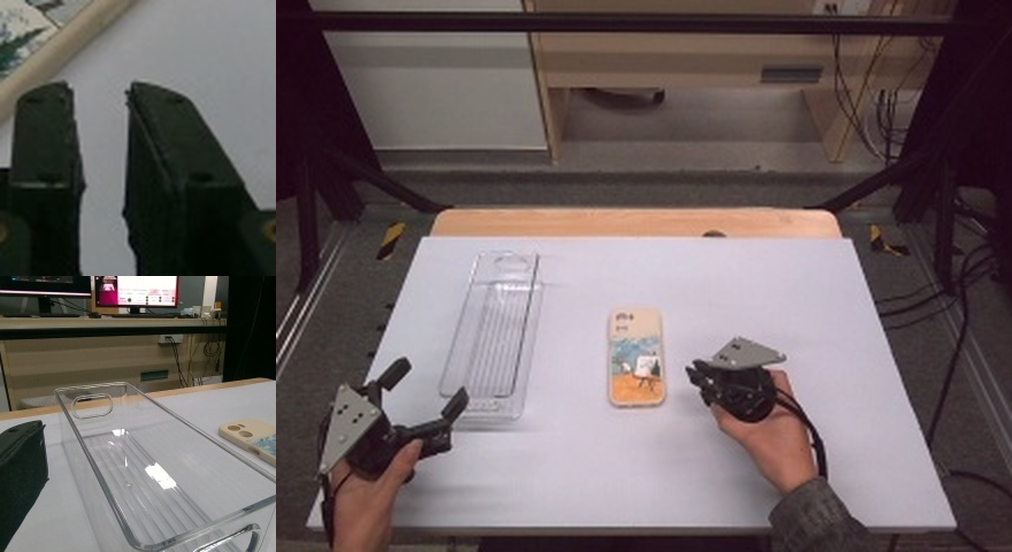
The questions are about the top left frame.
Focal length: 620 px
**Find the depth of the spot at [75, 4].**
Around 7.1 in

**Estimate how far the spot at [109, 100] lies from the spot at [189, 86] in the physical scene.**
Around 1.0 in

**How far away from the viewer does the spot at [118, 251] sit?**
Around 6.0 in

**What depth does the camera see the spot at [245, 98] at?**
Around 7.3 in

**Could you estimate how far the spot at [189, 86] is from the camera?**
Around 7.3 in

